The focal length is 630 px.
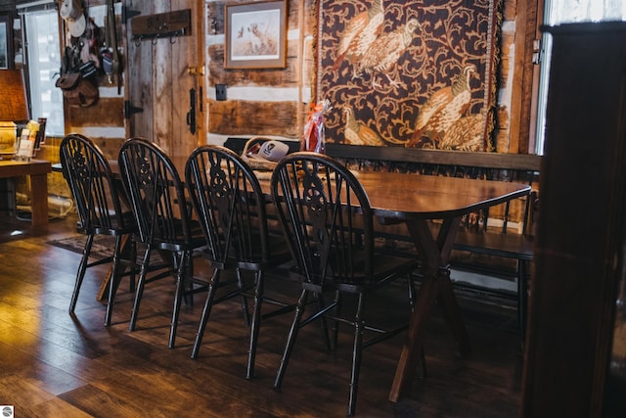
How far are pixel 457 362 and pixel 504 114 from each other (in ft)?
4.89

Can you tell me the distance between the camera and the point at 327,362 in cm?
268

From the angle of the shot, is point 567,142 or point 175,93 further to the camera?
point 175,93

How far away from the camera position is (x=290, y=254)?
270 cm

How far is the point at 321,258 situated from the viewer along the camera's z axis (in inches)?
90.6

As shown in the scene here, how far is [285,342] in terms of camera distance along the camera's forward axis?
290 cm

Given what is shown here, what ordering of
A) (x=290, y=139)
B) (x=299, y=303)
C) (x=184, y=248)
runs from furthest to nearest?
(x=290, y=139) > (x=184, y=248) > (x=299, y=303)

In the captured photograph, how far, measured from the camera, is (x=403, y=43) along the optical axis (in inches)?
149

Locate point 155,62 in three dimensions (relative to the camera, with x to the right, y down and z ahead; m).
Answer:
(-1.33, -1.24, 5.35)

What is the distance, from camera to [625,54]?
1.03 m

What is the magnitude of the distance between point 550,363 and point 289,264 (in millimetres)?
3165

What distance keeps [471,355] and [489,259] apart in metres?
1.01

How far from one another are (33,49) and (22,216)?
1.92 m

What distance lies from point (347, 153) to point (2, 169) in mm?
2930

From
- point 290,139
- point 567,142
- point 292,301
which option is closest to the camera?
point 567,142

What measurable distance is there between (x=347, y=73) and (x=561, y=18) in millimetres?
1317

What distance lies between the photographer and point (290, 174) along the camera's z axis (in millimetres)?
3020

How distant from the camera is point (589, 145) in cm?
109

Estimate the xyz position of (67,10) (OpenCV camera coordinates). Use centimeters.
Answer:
(-223, -180, 576)

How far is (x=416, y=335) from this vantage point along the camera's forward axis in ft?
7.83

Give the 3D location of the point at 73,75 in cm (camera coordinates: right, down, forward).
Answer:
(-218, -121, 578)

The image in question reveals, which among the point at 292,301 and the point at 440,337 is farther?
the point at 292,301

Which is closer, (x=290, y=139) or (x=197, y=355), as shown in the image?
(x=197, y=355)
